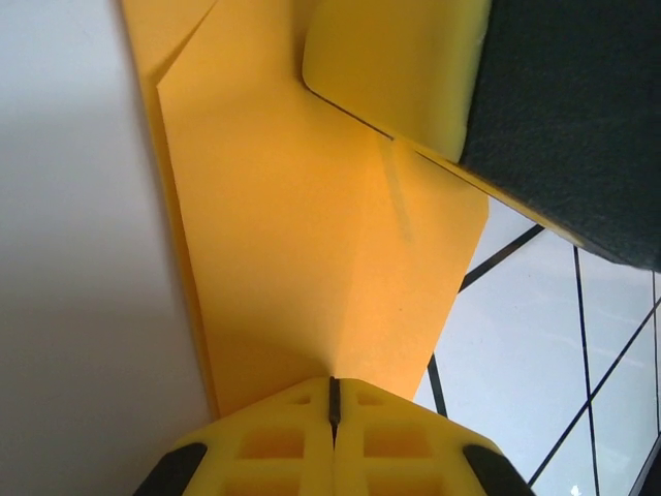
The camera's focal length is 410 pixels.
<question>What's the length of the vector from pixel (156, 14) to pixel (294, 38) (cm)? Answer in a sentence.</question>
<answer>The distance from pixel (156, 14) to pixel (294, 38) is 2.7 cm.</answer>
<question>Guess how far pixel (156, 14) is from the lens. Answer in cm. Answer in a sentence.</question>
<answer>Seen from the camera, pixel (156, 14) lies at a depth of 6.7 cm.</answer>
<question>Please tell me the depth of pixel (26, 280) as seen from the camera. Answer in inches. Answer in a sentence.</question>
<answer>The distance from the camera to pixel (26, 280) is 2.4 in.</answer>
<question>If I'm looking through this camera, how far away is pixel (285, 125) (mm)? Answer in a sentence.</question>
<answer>Measured from the camera, pixel (285, 125) is 84 mm away.</answer>
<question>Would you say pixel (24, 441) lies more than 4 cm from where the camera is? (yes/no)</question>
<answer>Yes</answer>
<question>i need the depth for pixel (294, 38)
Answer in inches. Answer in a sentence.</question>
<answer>Pixel (294, 38) lies at roughly 3.3 in from the camera.</answer>
